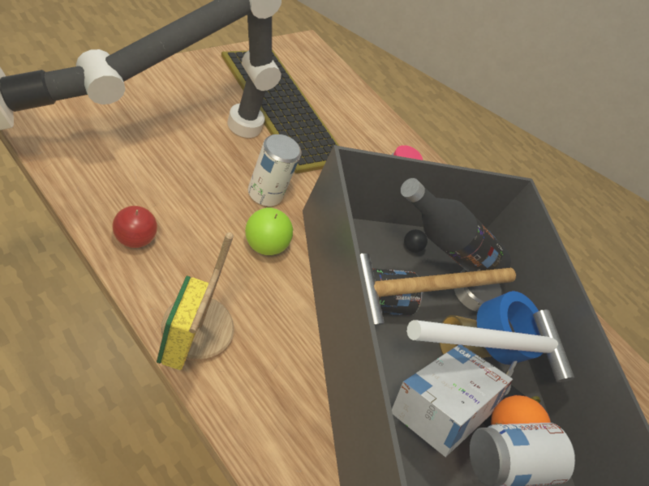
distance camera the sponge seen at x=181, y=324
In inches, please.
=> 24.0
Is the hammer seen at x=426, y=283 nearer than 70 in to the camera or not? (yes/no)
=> yes
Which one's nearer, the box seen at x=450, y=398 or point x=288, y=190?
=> box seen at x=450, y=398
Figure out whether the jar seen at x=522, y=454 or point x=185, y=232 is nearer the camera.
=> jar seen at x=522, y=454
